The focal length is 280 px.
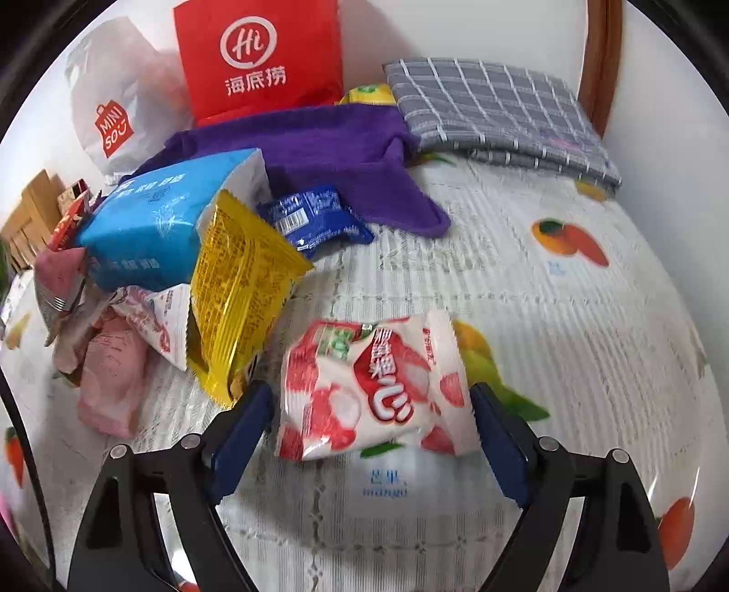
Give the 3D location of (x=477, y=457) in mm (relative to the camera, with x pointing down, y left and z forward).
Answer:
(60, -44, 97)

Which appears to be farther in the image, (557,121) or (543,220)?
(557,121)

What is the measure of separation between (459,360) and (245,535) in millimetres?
116

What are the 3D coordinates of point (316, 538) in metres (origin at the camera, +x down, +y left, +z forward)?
(0.087, 0.020, 0.079)

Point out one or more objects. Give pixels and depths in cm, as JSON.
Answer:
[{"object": "dark blue packet", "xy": [314, 219], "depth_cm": 16.1}, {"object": "yellow packet", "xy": [241, 283], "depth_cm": 10.6}, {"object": "white-and-red lychee packet", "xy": [371, 387], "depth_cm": 10.1}]

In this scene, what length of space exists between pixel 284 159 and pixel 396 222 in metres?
0.167

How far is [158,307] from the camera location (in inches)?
4.32

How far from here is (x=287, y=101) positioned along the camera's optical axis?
11.72 inches

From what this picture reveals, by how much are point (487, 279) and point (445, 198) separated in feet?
0.295

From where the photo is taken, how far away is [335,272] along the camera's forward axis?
0.531 feet

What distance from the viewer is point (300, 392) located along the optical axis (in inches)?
4.02

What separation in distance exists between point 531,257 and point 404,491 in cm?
16.5

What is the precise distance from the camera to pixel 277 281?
12.8 centimetres

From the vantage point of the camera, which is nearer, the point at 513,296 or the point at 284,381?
the point at 284,381

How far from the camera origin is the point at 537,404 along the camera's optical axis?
0.111 meters

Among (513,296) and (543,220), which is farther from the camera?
(543,220)

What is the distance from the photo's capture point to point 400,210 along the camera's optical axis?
17.6 cm

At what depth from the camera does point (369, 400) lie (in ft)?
0.322
